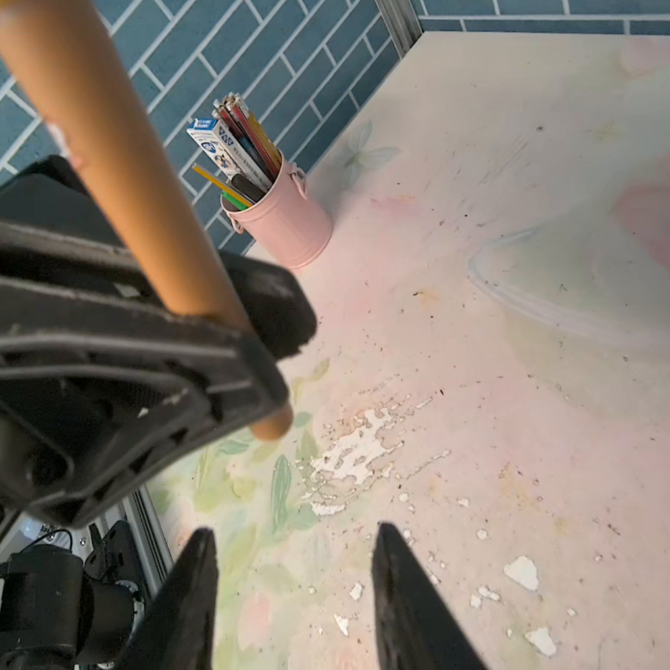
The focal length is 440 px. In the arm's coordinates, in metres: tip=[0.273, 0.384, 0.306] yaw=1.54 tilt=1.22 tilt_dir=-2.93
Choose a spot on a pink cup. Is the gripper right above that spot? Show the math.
Pink cup: pixel (286, 221)
Spot straight below the gripper: (533, 637)
Offset right in the image ≈ -0.132 m
Offset up in the image ≈ 0.364 m
Image right, in the arm's axes = (cos(yaw), sin(yaw)) = (cos(1.54), sin(1.54)) = (0.031, 1.000)
Image up, in the arm's axes = (-sin(yaw), cos(yaw)) = (-1.000, 0.031)
Move = offset right × image right + offset up × image up = -0.132 × (0.031, 1.000) + 0.364 × (-1.000, 0.031) = (-0.368, -0.121) m
Goal = tip + move = (0.273, 0.384) + (-0.368, -0.121) = (-0.095, 0.263) m
Distance to move = √((-0.368)² + (-0.121)²) = 0.387 m
Lined up (within 0.02 m)? 0.387 ≥ 0.02, so no
